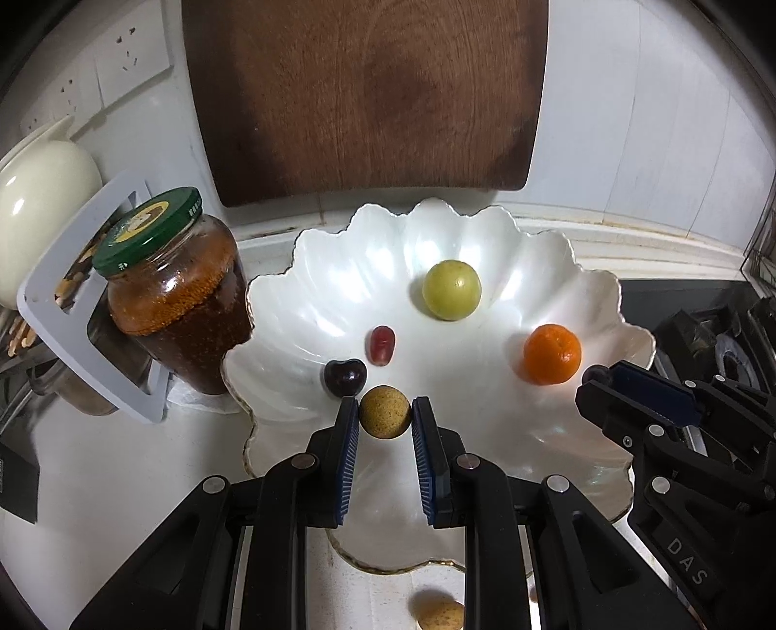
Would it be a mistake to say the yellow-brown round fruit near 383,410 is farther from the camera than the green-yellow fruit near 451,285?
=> yes
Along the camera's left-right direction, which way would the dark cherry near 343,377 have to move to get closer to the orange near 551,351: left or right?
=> right
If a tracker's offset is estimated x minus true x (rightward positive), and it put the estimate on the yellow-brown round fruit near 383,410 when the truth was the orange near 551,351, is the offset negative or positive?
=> negative
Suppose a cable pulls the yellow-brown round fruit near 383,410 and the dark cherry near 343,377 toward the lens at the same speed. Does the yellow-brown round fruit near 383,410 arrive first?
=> yes
